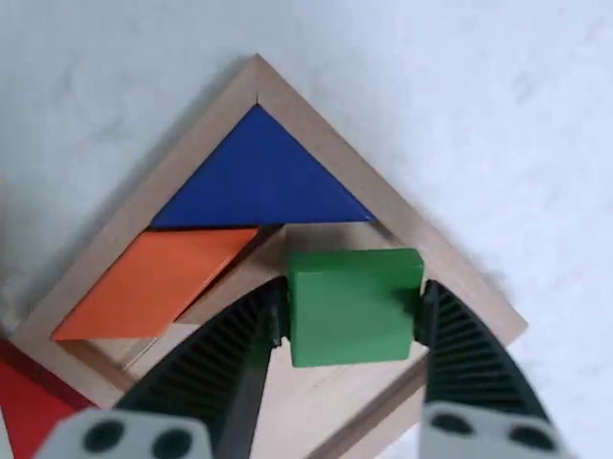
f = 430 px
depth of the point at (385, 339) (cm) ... 12.8
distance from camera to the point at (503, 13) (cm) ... 12.4
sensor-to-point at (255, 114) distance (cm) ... 12.5
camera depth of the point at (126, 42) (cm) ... 11.9
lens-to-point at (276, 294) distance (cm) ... 11.9
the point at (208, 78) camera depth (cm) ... 12.3
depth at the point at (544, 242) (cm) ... 14.5
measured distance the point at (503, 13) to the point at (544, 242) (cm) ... 7.3
